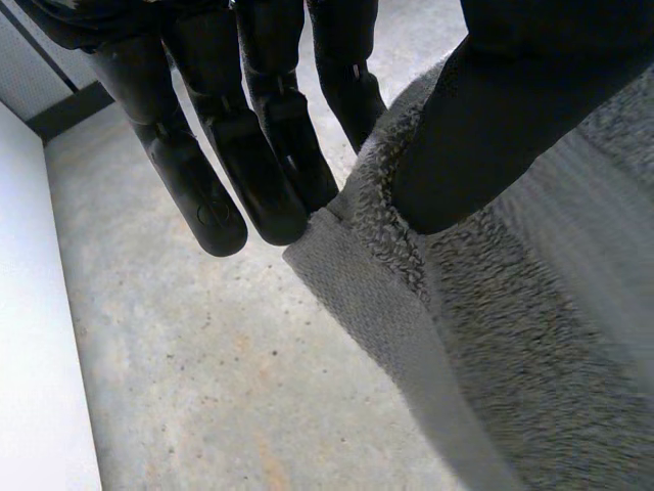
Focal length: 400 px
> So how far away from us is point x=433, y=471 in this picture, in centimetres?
46.5
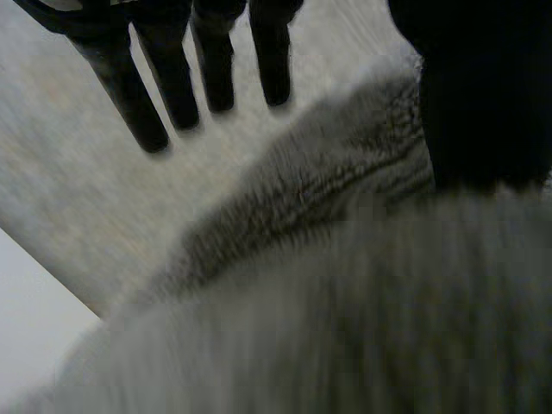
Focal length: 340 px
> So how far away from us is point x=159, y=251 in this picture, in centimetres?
48.8
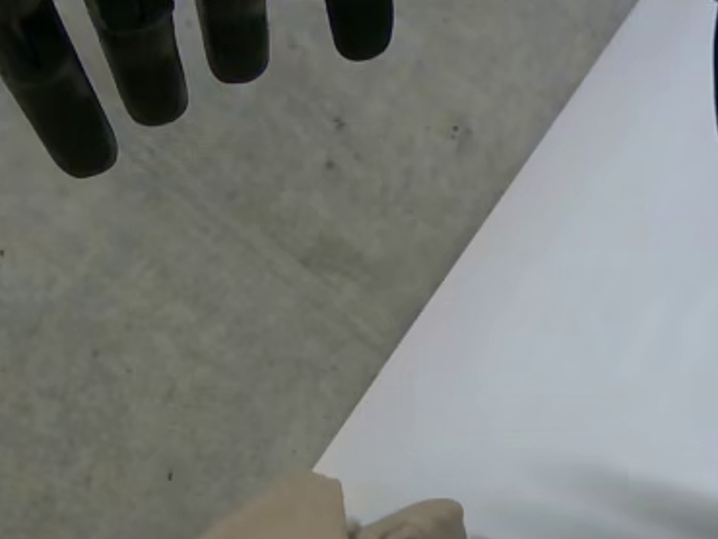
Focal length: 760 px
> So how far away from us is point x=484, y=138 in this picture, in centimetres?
76.5
